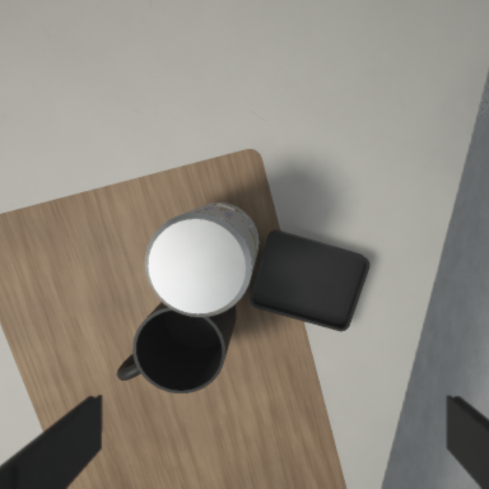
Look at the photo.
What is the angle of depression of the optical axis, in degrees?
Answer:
Approximately 79 deg.
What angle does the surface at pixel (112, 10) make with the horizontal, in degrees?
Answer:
Approximately 0 deg.
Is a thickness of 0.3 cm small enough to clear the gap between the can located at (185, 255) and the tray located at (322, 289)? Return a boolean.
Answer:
True
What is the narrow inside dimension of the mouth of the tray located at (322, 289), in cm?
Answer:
Approximately 7.0 cm.
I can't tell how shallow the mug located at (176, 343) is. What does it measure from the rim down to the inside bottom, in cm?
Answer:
Approximately 7.7 cm.
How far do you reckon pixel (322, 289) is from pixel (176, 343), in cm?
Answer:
Approximately 15.1 cm.
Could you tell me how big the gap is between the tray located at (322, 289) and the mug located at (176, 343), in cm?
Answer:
Approximately 1.7 cm.
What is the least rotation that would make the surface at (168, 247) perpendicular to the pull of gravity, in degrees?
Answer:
Approximately 0 deg.
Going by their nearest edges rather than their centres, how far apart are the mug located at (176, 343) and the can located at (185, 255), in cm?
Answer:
Approximately 0.3 cm.
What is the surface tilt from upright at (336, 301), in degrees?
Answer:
Approximately 90 deg.
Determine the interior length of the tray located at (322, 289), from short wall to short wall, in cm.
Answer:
Approximately 9.3 cm.
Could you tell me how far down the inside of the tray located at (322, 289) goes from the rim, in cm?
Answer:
Approximately 1.1 cm.
